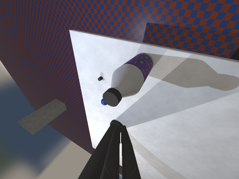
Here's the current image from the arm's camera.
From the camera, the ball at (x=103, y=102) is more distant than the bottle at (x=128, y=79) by 289 mm.
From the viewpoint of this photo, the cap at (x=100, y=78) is 409 mm away.
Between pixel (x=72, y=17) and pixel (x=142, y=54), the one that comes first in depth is pixel (x=142, y=54).
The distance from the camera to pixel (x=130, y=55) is 310 mm.
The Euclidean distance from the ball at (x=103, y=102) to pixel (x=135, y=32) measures 773 mm.
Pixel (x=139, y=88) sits 185 mm from the camera.
